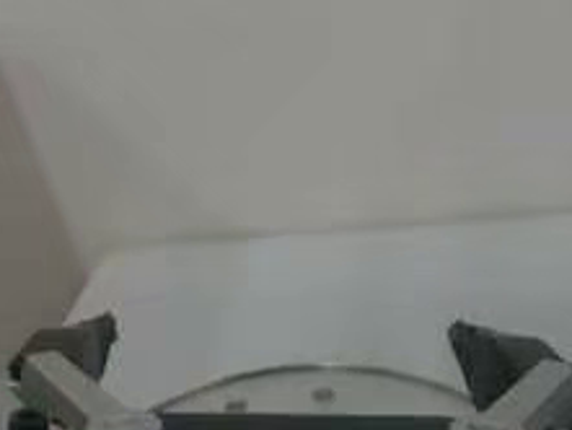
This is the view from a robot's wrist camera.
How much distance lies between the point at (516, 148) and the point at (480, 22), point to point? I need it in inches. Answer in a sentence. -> Going straight from the point at (516, 148) to the point at (480, 22) covers 4.4 inches.
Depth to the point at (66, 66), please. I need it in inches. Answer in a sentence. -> The point at (66, 66) sits 28.3 inches from the camera.
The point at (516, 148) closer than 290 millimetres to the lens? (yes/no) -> no
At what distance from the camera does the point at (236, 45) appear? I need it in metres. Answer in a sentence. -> The depth of the point at (236, 45) is 0.696 metres.
